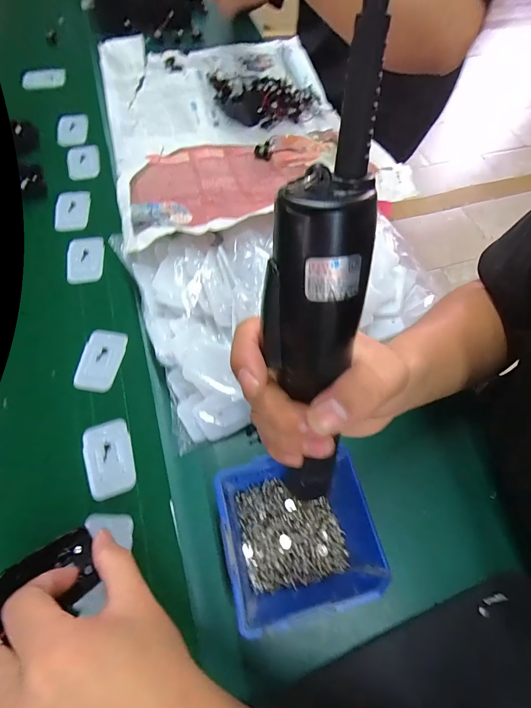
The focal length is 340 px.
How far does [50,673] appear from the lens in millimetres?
161

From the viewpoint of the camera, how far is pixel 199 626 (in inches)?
11.05

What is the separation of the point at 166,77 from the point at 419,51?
0.420 metres

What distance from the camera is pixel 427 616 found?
0.291 metres

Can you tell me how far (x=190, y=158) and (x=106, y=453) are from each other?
445 mm

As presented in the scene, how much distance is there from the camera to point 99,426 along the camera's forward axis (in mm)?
349

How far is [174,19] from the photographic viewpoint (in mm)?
687

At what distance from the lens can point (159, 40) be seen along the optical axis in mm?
659

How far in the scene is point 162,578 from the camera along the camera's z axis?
303mm

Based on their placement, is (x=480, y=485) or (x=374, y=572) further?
(x=480, y=485)

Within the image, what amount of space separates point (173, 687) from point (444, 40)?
71.4cm

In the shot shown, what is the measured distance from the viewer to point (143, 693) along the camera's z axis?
167 millimetres

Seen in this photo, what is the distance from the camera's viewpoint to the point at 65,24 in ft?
2.259

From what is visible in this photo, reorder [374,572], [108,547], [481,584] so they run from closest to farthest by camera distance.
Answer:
[108,547] → [374,572] → [481,584]

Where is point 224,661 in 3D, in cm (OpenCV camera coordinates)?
(-3.3, 24.5, 26.9)

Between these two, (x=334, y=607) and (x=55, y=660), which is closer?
(x=55, y=660)

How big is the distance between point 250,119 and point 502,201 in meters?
1.588

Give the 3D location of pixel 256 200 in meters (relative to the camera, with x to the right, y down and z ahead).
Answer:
(-0.012, -0.201, 0.440)

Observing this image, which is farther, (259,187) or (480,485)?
(259,187)

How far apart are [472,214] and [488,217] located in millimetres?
69

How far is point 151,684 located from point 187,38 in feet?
3.015

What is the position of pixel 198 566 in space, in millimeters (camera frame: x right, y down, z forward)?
(-62, 194, 307)

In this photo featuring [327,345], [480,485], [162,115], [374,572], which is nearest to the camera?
[327,345]
